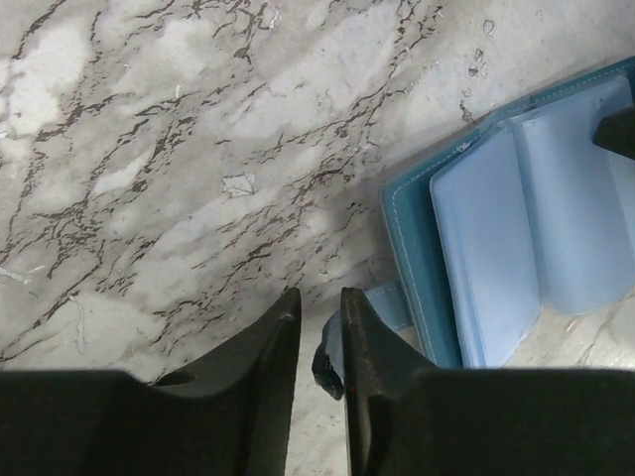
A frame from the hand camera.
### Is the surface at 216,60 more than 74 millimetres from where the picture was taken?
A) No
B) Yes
B

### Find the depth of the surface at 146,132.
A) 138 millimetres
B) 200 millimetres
A

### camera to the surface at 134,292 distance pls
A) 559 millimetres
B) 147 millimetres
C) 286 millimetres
B

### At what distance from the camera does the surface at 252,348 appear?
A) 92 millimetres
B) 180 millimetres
A

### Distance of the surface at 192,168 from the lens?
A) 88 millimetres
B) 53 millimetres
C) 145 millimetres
C

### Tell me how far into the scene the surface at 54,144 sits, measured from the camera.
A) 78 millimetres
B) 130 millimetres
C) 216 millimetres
B

